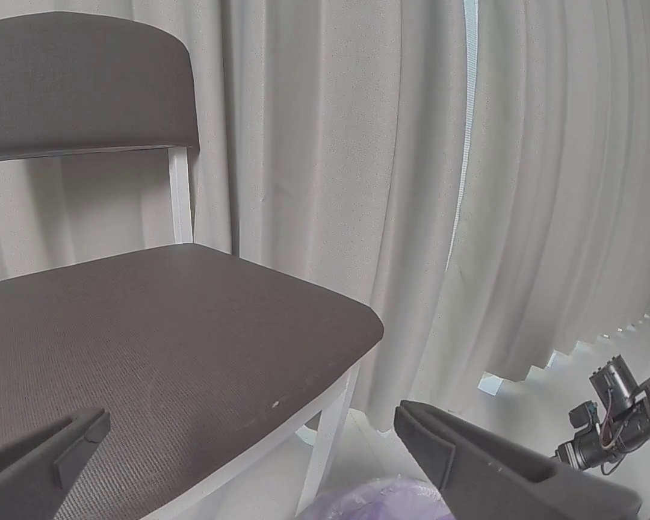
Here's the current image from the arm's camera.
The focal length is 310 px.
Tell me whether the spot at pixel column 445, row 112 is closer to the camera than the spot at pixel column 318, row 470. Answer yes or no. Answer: No
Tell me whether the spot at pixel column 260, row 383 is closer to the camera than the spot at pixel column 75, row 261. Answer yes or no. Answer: Yes
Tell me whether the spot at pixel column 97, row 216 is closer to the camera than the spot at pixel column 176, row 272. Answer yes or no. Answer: No
